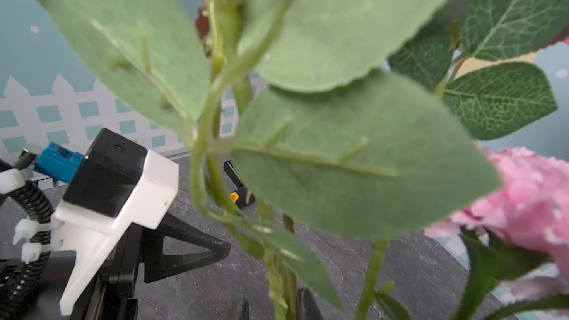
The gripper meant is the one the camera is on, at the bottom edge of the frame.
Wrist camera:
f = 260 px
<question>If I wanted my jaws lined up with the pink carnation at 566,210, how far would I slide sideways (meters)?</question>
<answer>0.08 meters to the right, more or less.</answer>
